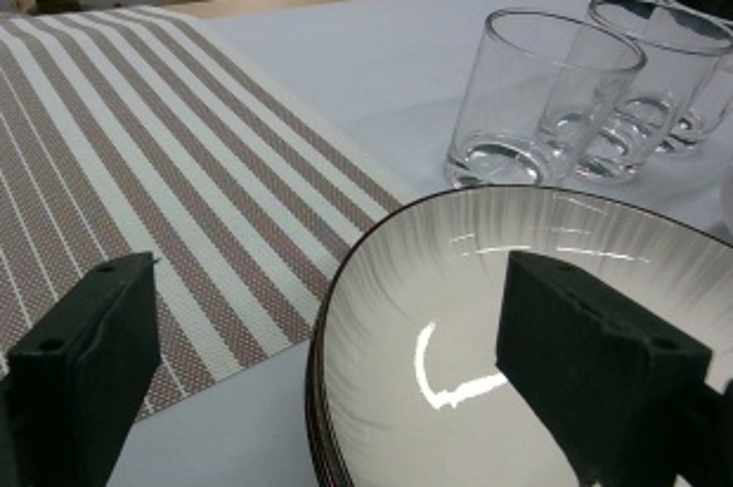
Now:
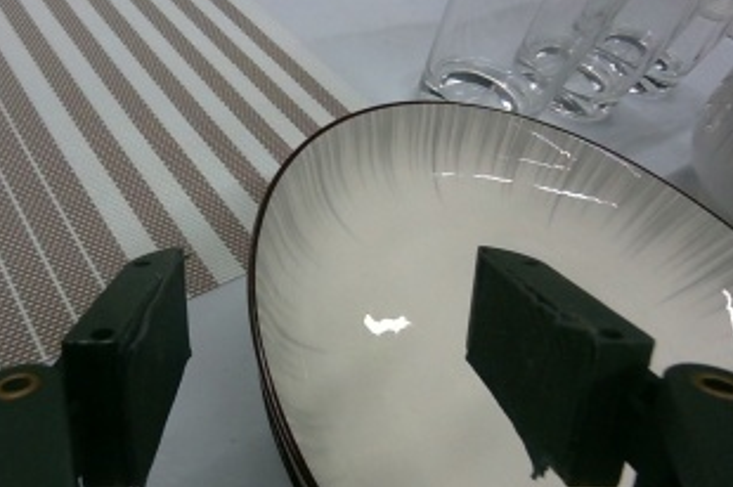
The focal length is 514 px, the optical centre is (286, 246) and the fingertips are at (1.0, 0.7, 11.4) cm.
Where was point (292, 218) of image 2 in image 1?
[350, 310]
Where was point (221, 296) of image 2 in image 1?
[271, 368]
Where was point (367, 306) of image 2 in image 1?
[426, 382]
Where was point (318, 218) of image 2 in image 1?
[374, 306]
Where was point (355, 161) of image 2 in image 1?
[403, 248]
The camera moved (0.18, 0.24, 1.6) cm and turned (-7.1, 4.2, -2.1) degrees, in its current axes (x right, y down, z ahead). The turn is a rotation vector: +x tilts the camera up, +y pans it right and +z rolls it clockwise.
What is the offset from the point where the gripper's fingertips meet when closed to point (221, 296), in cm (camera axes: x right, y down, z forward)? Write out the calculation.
Match in image 1: (271, 368)
Lens distortion: small
Without the rotation = (271, 368) rotated by (7.1, -4.2, 2.1) degrees = (231, 301)
Disparity in x = 231 - 221 = 10 px
Pixels from centre = 231 - 286 = -55 px
Depth = (focal length · move right - pixels from centre · move ahead) / disparity = (514 · 0.18 - (-55) · 1.6) / 10 = (92.52 - (-88)) / 10 = 180.52 / 10 = 18.1 cm
Right of the camera = (x - centre x) · depth / focal length = (221 - 286) · 18.1 / 514 = -2.3 cm
Down from the camera = (y - centre y) · depth / focal length = (296 - 246) · 18.1 / 514 = 1.8 cm
Offset = (right, down, depth) - fingertips = (-2.3, 1.8, 18.1) - (1.0, 0.7, 11.4) = (-3.3, 1.1, 6.7) cm
Between the fingers? no
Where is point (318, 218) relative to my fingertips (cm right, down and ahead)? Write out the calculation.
Match in image 1: (374, 306)
Lens distortion: too large to triangulate
Estimated depth ≈ 16.5 cm
Right of the camera = (x - centre x) · depth / focal length = (318 - 286) · 16.5 / 514 = 1.0 cm
Down from the camera = (y - centre y) · depth / focal length = (218 - 246) · 16.5 / 514 = -0.9 cm
Offset = (right, down, depth) - fingertips = (1.0, -0.9, 16.5) - (1.0, 0.7, 11.4) = (0.0, -1.6, 5.1) cm
Between the fingers? no
